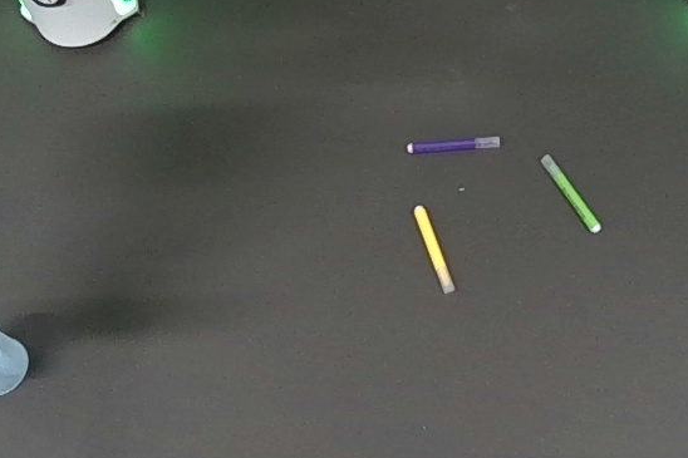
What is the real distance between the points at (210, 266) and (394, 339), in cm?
27.6
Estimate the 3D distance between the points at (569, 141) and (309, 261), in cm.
40.9
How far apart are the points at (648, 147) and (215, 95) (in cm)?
63.9
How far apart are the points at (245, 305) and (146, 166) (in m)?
0.268
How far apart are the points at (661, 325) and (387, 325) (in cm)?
36.0
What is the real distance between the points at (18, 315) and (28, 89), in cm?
36.5
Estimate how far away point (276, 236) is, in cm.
114.0
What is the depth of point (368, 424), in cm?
104.8
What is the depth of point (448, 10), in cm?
125.5
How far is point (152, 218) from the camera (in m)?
1.161
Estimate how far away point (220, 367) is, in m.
1.079
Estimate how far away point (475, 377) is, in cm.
106.2
